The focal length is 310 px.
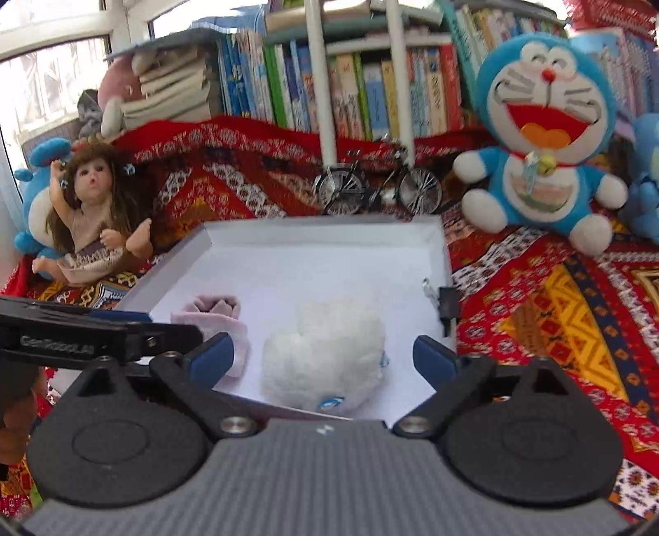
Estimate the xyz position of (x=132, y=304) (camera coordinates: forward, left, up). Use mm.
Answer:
(271, 201, -42)

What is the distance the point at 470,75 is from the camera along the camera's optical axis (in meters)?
0.344

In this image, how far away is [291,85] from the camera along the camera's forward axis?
0.403 m

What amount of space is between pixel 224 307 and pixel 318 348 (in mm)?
86

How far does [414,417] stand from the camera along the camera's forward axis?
6.0 cm

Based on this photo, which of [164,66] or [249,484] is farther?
[164,66]

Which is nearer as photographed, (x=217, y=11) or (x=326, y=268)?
(x=326, y=268)

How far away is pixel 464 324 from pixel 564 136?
0.222 m

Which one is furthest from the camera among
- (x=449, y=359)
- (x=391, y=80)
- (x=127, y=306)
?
(x=391, y=80)

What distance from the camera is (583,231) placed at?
25.1cm

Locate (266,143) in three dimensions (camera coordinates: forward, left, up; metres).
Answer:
(0.427, 0.089, 0.178)

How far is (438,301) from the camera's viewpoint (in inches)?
8.07

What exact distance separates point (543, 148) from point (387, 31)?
262 mm

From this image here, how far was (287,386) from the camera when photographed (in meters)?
0.170

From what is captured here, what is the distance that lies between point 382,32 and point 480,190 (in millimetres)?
258

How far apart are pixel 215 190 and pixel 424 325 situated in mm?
381

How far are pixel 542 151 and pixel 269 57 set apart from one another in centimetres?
38.7

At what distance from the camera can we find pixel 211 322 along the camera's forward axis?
20.2cm

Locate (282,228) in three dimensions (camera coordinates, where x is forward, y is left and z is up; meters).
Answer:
(0.357, 0.052, 0.041)

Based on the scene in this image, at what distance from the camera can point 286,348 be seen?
18.5cm

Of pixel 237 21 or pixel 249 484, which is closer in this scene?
pixel 249 484

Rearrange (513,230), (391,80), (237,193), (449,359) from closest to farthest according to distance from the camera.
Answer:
(449,359) → (513,230) → (391,80) → (237,193)

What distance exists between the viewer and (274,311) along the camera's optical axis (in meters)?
0.270
